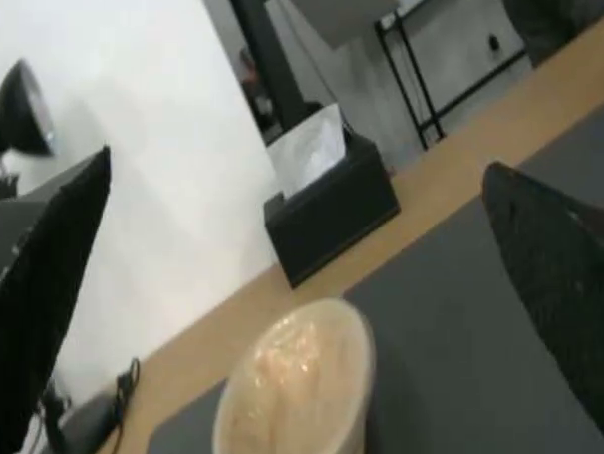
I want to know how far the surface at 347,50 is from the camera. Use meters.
Its depth is about 3.001 m.
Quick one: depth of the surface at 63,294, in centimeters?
Its depth is about 9.7 cm.
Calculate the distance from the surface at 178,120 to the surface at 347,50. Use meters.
Looks like 2.296 m.
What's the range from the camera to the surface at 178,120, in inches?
It's roughly 34.1 in from the lens.
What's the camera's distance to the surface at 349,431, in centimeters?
Approximately 34.5 cm.
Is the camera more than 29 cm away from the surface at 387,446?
yes
